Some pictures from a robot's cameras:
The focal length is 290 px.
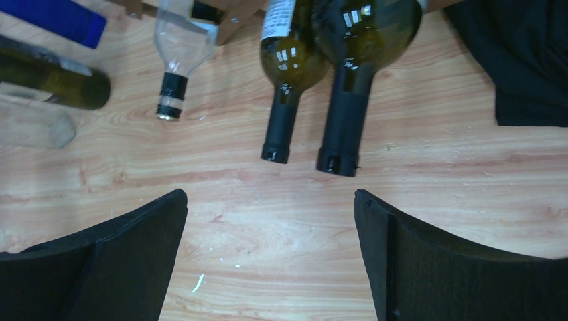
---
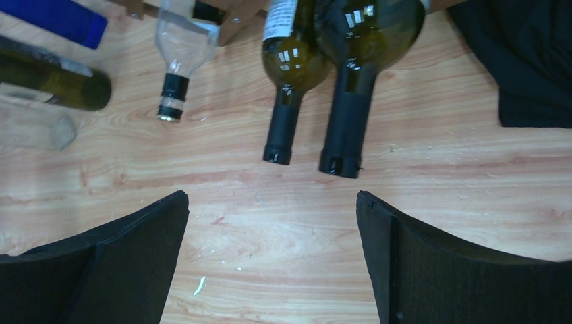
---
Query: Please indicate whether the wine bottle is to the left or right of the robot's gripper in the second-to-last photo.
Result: left
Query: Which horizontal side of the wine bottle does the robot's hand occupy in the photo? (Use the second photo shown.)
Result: right
